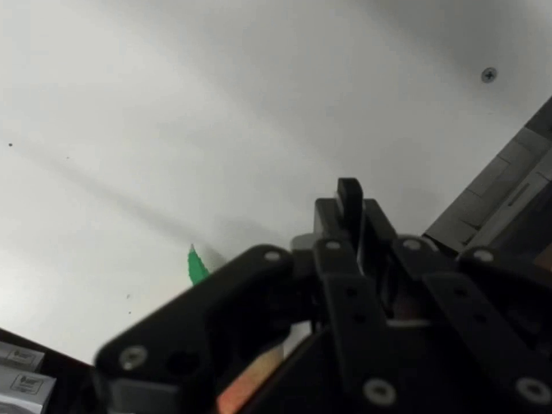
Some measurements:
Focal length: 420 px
what is distance of the spot at pixel (x=334, y=129) to the camera
Measure in centimeters. Format: JSON
Answer:
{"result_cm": 23.9}
Determine whether the spot at pixel (x=100, y=268) is located at a distance greater than 10 cm from the camera. Format: JSON
Answer:
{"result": true}
How far away does the spot at pixel (x=118, y=110) sit from the point where this was shot? Measure in centimeters. Format: JSON
Answer:
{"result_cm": 22.6}
Is the distance from the camera to the spot at pixel (x=123, y=197) greater than the distance to the spot at pixel (x=532, y=365)? Format: JSON
Answer:
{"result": true}
What depth would a depth sensor at the camera report for the spot at pixel (x=259, y=109)? Measure in centimeters. Format: JSON
Answer:
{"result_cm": 23.1}
Distance of the spot at pixel (x=433, y=186) from the lens? Measure in centimeters. Format: JSON
Answer:
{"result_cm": 25.8}
